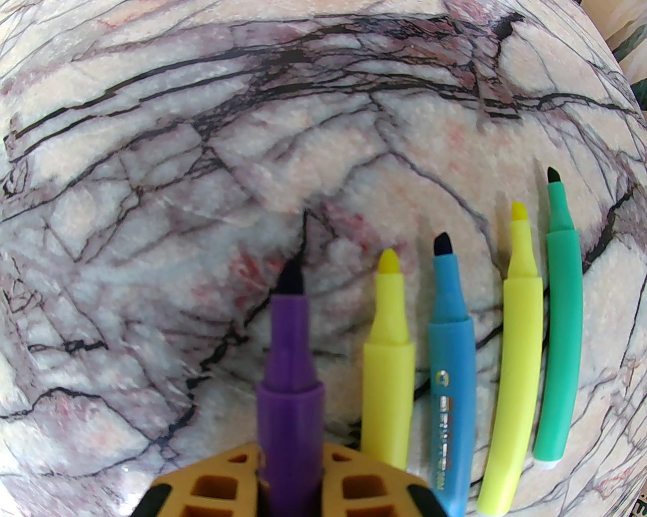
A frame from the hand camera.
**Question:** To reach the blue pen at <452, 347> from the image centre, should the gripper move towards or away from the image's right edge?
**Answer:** Towards

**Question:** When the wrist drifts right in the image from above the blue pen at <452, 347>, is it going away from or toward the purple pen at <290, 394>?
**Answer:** Away from

